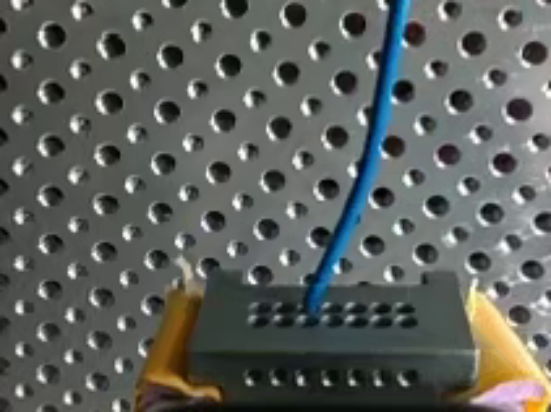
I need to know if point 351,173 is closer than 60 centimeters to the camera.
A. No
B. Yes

B

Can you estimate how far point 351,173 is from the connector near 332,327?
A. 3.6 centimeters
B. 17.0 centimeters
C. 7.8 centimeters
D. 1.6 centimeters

B

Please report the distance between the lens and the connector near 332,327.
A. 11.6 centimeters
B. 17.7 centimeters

A

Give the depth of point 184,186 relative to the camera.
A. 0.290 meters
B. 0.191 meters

A

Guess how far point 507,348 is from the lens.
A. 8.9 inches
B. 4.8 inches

B

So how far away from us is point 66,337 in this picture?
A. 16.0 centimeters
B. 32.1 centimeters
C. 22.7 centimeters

B

